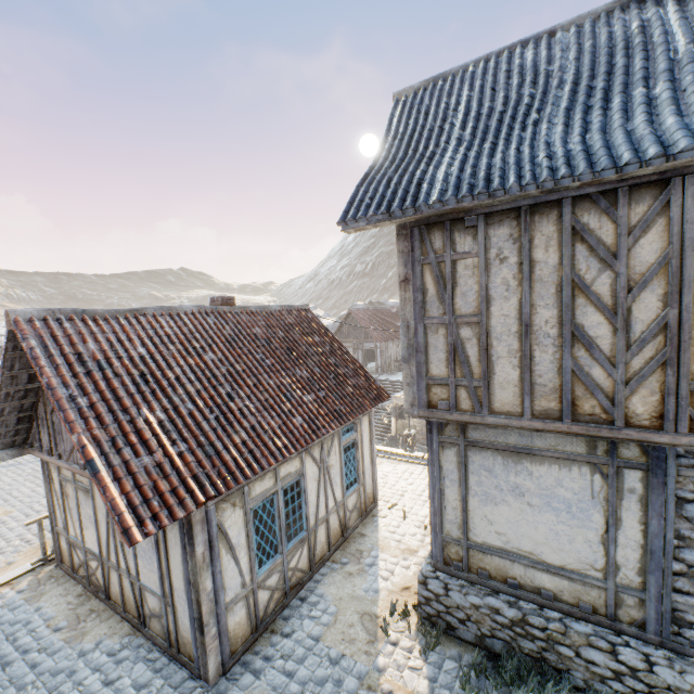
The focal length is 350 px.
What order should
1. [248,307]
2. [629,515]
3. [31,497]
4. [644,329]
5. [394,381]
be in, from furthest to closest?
[394,381]
[31,497]
[248,307]
[629,515]
[644,329]

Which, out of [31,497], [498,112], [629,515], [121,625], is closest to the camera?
[629,515]

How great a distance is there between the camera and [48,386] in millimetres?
5141

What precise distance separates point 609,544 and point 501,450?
177cm

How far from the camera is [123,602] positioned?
22.1 ft

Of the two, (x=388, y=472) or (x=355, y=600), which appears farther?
(x=388, y=472)

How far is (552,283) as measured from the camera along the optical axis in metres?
4.32

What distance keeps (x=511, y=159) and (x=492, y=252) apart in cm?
110

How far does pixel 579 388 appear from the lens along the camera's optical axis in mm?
4297

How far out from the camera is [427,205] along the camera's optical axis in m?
4.54

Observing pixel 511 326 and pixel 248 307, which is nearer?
pixel 511 326

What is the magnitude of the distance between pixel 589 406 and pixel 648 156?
272 centimetres

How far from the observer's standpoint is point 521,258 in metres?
4.46

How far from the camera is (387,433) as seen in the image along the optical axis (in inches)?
957

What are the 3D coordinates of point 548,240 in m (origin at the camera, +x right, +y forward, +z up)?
(2.49, 4.29, 1.32)

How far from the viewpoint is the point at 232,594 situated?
18.9 ft

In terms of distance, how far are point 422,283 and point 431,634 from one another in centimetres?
600

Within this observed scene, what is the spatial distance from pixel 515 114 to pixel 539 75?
36.2 inches

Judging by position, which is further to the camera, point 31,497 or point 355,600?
point 31,497

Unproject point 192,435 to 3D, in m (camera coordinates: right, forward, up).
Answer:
(-2.64, 5.93, -1.51)

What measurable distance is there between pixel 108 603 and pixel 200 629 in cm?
316

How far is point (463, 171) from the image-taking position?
4621mm

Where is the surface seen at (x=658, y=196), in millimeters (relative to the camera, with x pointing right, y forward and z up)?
(3345, 3723, 1611)
